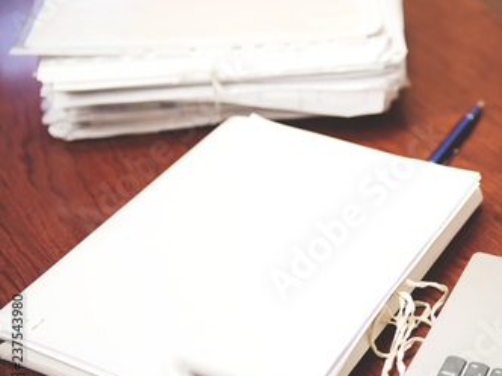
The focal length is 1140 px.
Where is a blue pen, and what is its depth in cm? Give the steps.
Pixel: (457, 135)
Edges: (436, 162), (481, 101)
Span in pixels = sqrt((481 - 436)**2 + (162 - 101)**2) = 76 px
Physical span ~ 5.9 cm
Depth = focal length * physical span / span in pixels = 1140 * 5.9 / 76 = 88.5 cm
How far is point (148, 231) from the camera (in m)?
0.777
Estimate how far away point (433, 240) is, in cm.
75.3
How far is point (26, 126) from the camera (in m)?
0.956
